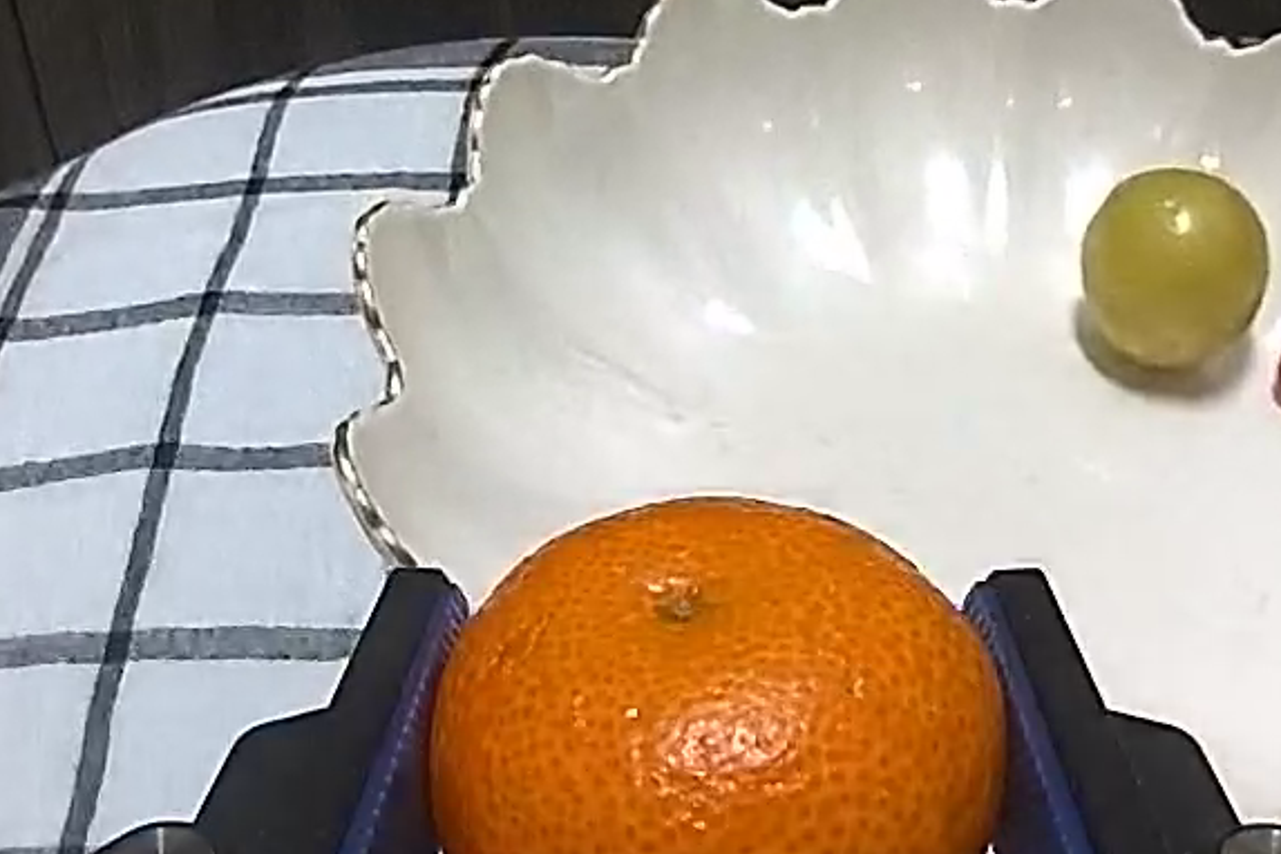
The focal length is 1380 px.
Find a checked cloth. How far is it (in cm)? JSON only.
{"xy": [77, 544], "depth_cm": 28.4}
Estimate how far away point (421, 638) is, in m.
0.105
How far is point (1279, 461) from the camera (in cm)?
31.2
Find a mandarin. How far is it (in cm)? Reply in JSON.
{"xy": [709, 736], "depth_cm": 9.1}
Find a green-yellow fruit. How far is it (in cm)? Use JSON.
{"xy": [1170, 260], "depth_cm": 31.1}
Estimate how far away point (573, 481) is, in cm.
28.9
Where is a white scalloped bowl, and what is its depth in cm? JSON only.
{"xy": [772, 251], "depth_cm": 35.5}
